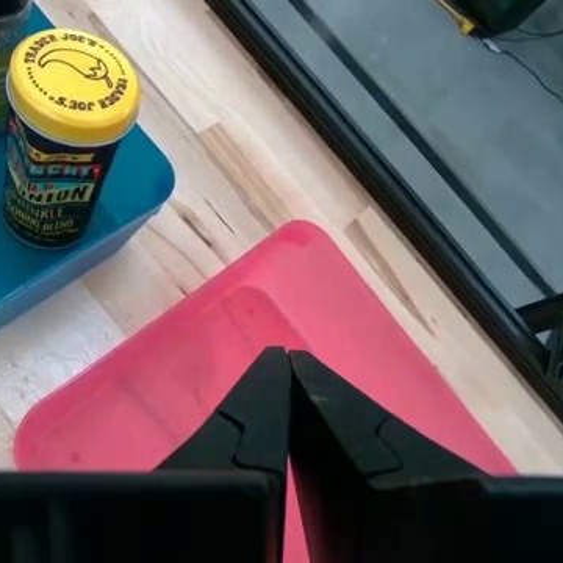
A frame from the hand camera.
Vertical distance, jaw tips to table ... 178 mm
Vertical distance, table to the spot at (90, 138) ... 104 mm
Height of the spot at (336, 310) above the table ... 39 mm
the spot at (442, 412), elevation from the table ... 55 mm
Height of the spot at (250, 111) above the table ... 0 mm
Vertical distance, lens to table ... 272 mm
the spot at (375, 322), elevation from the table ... 58 mm
